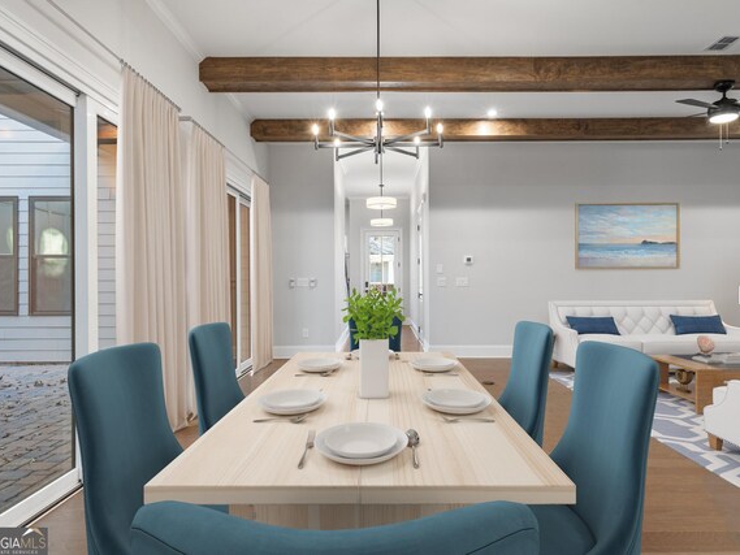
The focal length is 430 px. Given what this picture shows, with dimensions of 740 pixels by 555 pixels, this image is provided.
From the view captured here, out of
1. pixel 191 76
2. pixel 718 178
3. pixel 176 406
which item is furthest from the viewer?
pixel 718 178

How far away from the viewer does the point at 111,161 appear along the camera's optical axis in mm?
2828

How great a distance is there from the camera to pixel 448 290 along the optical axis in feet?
19.7

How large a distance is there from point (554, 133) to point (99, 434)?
18.5 feet

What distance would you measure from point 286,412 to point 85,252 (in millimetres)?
1819

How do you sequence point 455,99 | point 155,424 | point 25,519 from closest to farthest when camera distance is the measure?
1. point 155,424
2. point 25,519
3. point 455,99

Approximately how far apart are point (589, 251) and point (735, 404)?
3.72 meters

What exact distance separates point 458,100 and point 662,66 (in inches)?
75.1

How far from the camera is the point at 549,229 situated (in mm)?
5920

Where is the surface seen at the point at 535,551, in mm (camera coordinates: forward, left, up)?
(415, -161, -267)

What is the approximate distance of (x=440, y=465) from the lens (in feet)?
3.20

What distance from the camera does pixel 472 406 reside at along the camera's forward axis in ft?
4.44

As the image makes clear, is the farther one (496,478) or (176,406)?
(176,406)

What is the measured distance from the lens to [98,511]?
1093 mm

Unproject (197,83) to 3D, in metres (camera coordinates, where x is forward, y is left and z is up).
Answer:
(3.81, 1.51, 1.70)

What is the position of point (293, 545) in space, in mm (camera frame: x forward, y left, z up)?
(378, 67, -234)

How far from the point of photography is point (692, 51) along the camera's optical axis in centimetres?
368

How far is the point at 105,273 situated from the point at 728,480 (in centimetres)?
389

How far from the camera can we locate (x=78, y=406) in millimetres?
1064

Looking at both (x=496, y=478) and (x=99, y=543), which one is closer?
(x=496, y=478)

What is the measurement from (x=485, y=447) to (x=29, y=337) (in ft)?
8.14

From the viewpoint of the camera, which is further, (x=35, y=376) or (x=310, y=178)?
(x=310, y=178)

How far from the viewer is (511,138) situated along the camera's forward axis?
5450 mm
